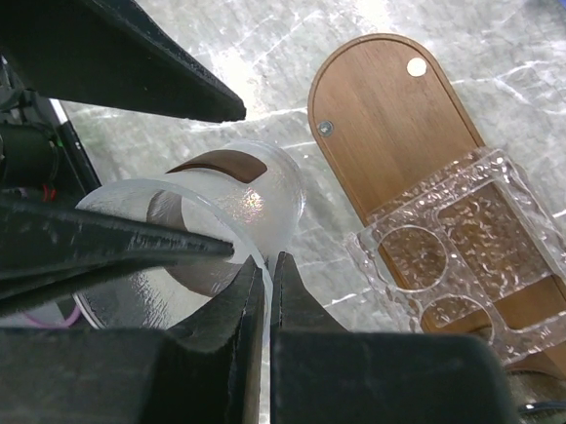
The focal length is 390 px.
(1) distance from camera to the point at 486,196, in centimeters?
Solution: 26.4 cm.
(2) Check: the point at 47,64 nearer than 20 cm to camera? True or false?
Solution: True.
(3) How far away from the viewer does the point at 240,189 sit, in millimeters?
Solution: 152 mm.
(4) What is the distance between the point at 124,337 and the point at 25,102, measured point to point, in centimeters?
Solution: 45.9 cm.
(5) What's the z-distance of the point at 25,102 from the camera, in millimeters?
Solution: 395 mm.
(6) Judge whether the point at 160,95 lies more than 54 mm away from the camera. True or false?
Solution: True.
